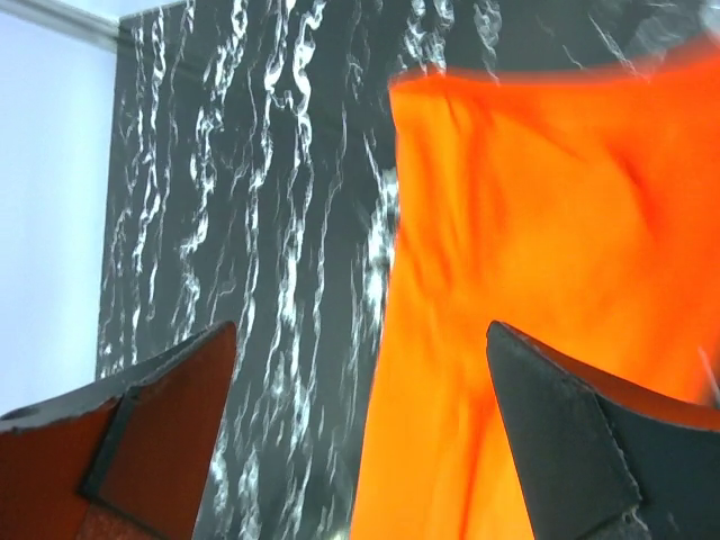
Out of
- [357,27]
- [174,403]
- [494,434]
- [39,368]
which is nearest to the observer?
[174,403]

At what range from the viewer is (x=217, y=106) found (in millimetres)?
484

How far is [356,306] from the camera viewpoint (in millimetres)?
377

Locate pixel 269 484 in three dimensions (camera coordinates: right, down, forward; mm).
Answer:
(-97, 214, 447)

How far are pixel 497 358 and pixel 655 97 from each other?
20.6 centimetres

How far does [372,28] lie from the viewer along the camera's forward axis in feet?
1.184

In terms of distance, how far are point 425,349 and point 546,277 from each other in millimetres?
99

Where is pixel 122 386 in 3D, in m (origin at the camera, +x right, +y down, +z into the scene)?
(-0.050, 0.023, 0.090)

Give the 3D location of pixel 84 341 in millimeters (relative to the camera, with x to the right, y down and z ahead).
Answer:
(-449, 107, 701)

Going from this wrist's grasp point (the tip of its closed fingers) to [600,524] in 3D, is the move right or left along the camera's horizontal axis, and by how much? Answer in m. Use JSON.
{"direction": "right", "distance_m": 0.045}

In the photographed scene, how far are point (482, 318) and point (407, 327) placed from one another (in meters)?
0.060

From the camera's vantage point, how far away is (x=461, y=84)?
31.0 centimetres

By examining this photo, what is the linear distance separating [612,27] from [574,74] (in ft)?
0.102

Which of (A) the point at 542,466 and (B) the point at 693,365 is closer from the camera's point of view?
(A) the point at 542,466

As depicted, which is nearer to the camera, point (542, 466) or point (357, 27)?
point (542, 466)

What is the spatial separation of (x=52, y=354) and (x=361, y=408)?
561 millimetres

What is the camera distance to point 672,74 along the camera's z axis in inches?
9.52

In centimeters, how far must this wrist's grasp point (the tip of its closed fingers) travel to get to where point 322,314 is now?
25.4

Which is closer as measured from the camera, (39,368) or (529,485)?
(529,485)

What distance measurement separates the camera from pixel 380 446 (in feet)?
1.157

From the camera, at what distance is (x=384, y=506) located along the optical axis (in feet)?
1.160

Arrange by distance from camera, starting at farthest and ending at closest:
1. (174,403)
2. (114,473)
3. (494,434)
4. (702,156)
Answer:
(494,434) > (702,156) > (174,403) > (114,473)

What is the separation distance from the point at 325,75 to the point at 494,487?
0.357m

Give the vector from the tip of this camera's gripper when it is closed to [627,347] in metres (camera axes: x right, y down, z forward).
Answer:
(0.152, 0.022, 0.101)

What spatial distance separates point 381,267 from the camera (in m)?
0.360

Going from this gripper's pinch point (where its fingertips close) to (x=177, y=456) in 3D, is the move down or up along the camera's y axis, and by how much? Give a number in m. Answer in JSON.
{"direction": "down", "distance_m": 0.024}

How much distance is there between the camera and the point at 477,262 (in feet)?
0.983
